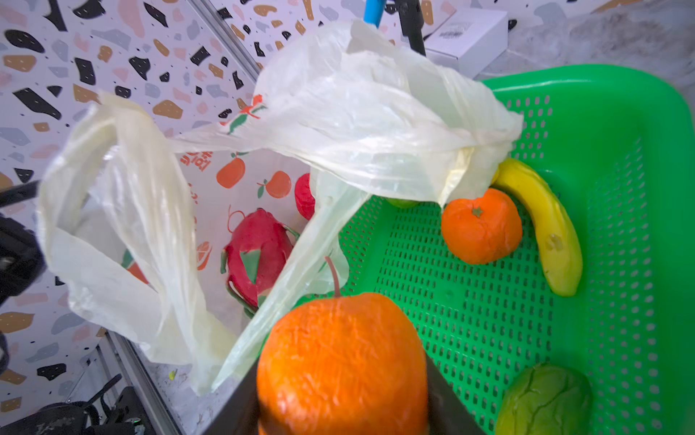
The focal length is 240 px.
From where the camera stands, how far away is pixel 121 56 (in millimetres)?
528

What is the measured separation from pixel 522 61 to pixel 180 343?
0.52 m

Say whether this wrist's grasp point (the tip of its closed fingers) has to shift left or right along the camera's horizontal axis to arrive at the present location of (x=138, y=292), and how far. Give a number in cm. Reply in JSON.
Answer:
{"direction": "left", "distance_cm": 14.9}

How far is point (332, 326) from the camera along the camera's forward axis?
6.9cm

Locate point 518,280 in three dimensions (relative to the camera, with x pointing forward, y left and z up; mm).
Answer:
(236, -172, -59)

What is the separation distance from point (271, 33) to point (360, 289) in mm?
640

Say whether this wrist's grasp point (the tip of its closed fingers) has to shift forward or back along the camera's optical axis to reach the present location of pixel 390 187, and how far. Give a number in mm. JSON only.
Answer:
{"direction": "forward", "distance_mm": 28}

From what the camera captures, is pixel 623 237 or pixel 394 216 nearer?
pixel 623 237

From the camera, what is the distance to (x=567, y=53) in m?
0.33

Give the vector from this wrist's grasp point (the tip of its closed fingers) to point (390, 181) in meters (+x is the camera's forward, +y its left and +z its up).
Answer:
(0.027, -0.025, 0.066)

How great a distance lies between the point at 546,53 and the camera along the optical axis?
0.34 meters

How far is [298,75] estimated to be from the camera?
0.609 ft

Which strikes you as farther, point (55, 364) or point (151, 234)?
point (55, 364)

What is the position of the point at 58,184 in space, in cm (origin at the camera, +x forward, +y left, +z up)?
(15.5, 18.2, 1.8)

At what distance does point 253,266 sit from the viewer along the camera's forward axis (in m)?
0.30

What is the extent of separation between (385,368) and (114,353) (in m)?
0.71

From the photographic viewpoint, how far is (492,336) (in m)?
0.22

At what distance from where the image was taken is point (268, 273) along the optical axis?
1.003 feet

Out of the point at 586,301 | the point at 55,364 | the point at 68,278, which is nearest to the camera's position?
the point at 68,278

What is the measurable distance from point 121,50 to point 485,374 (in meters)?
0.83

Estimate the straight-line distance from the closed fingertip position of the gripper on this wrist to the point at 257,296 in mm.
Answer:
238

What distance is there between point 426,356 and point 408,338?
0.40 inches

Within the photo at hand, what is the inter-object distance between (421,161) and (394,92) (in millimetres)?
36

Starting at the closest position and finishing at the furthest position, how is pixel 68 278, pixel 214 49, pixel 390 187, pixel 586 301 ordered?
pixel 390 187 → pixel 68 278 → pixel 586 301 → pixel 214 49

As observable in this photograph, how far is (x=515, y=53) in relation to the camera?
1.214ft

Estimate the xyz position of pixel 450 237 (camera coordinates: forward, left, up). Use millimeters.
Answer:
(242, -107, -21)

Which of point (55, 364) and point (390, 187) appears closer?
point (390, 187)
